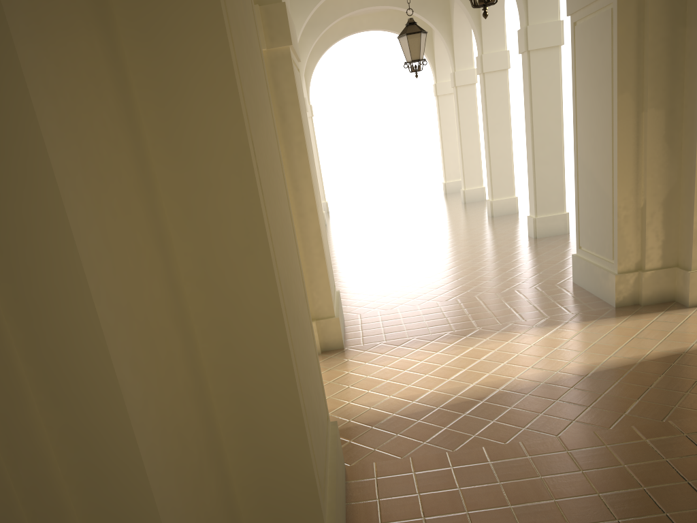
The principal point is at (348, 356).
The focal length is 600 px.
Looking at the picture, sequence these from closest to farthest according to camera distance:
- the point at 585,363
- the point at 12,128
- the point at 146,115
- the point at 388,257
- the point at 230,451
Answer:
the point at 12,128, the point at 146,115, the point at 230,451, the point at 585,363, the point at 388,257

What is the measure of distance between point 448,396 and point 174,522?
12.9ft

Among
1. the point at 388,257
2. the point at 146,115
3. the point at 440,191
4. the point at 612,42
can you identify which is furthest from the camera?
the point at 440,191

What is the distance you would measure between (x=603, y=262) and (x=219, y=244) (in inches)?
254

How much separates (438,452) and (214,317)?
258 cm

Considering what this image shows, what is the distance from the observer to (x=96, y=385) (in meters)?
2.03

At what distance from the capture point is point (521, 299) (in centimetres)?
854

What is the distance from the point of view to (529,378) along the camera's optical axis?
5974 mm

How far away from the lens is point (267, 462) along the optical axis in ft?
10.7

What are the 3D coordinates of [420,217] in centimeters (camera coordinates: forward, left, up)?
(1817, -219, 424)

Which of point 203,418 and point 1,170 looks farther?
point 203,418

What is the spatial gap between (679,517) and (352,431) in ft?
8.90

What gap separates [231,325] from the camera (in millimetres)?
2998

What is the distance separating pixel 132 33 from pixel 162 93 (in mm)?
257

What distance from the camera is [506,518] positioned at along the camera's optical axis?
3.96m

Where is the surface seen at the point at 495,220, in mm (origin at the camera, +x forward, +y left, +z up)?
(15489, -3829, 3541)

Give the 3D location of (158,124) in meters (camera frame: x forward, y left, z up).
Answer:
(2.68, 0.85, 1.04)

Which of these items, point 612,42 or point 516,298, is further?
point 516,298

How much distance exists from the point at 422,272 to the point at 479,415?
240 inches

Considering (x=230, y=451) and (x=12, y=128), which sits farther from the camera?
(x=230, y=451)

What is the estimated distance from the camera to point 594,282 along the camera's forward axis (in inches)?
321

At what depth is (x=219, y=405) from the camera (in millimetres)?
3146

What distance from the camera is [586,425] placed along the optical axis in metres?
4.94
